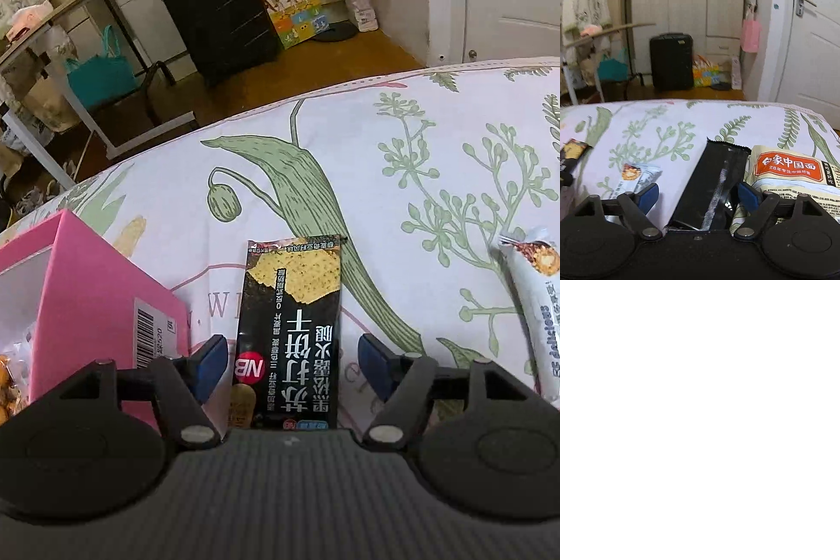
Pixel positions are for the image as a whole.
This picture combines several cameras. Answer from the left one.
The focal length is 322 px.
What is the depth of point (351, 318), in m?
0.165
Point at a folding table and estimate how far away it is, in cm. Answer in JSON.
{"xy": [75, 103], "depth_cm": 81.2}
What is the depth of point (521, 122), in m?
0.196
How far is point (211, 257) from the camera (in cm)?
20.6
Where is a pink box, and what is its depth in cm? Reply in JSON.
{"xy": [109, 302], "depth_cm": 11.8}
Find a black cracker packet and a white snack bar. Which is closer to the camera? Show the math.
Black cracker packet: at (292, 319), depth ≈ 16.2 cm
White snack bar: at (548, 327), depth ≈ 11.9 cm
Compare the depths: 11.9 < 16.2
Closer to the camera: white snack bar
